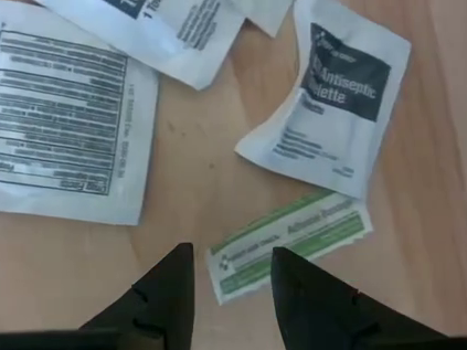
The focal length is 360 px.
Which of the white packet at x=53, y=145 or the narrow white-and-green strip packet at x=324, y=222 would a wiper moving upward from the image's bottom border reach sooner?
the narrow white-and-green strip packet
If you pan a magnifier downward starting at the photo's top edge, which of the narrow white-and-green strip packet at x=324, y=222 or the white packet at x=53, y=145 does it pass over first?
the white packet
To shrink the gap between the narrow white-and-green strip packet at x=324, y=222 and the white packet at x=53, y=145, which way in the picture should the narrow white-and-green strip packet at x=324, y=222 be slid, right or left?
left
